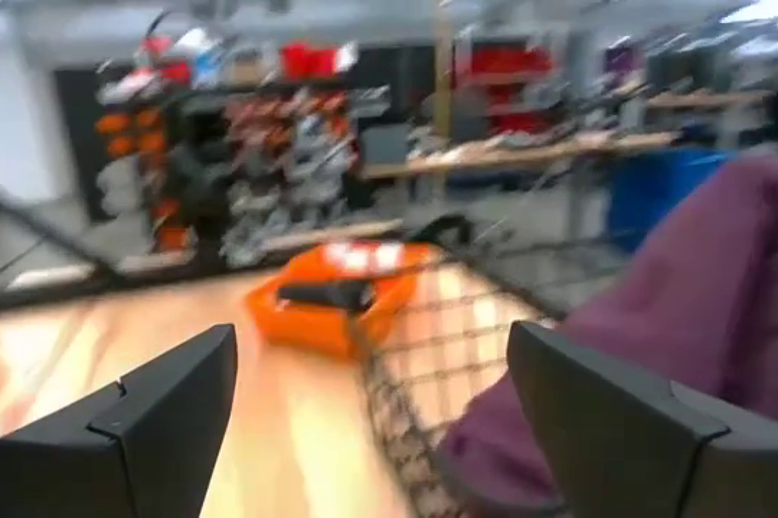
**What's the approach-axis offset to the cloth at column 687, row 317 from the fingertips?**
approx. 9.5 centimeters

**to reach the cloth at column 687, row 317 do the jaws go right?**
yes

